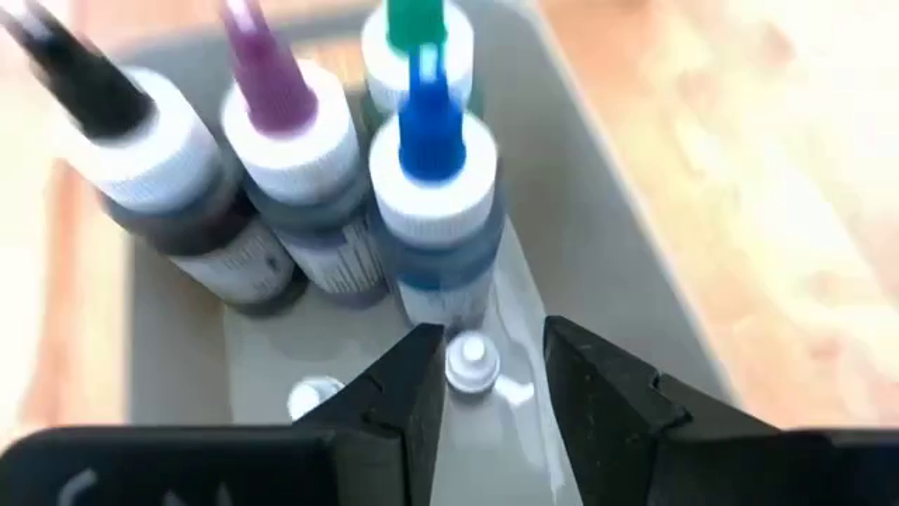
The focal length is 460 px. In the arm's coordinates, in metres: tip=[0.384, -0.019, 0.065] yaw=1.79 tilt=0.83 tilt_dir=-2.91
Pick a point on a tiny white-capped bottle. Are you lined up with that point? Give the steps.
Tiny white-capped bottle: pixel (469, 361)
Spot straight below the gripper: (490, 357)
Gap right in the image ≈ -0.007 m
Gap up in the image ≈ -0.002 m
Image right, in the arm's axes = (cos(yaw), sin(yaw)) = (cos(1.79), sin(1.79)) = (-0.217, 0.976)
Image up, in the arm's axes = (-sin(yaw), cos(yaw)) = (-0.976, -0.217)
Move = gap right × image right + gap up × image up = -0.007 × (-0.217, 0.976) + (-0.002) × (-0.976, -0.217) = (0.003, -0.006) m
New position = tip + move = (0.384, -0.019) + (0.003, -0.006) = (0.387, -0.025) m
Distance to move = √(0.003² + (-0.006)²) = 0.007 m
Lined up (within 0.02 m)? 0.007 < 0.02, so yes
